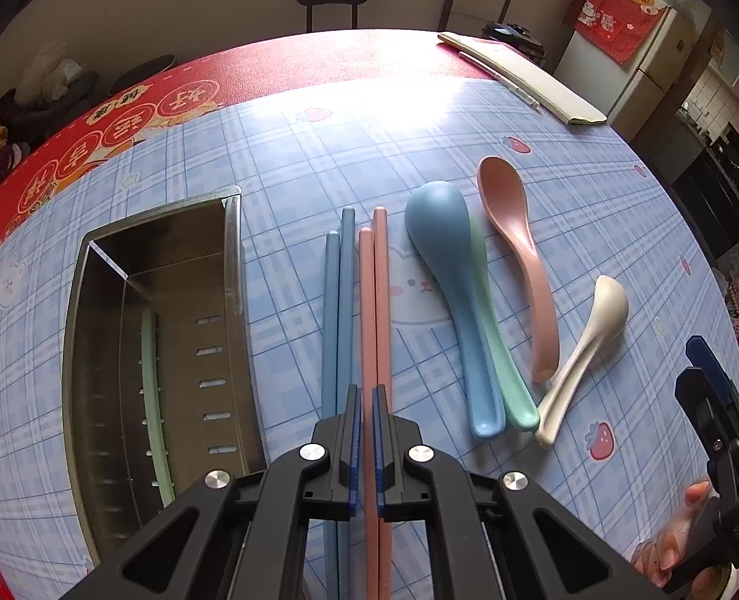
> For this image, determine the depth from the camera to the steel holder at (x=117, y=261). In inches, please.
The camera is 5.1 inches from the steel holder at (x=117, y=261).
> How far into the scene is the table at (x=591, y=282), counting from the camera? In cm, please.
18.0 centimetres, roughly.
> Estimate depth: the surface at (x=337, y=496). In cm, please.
It's 6.5 centimetres away.
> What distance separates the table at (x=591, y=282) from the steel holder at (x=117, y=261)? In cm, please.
Roughly 30.7 centimetres in a straight line.
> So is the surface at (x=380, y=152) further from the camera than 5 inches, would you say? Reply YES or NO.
YES
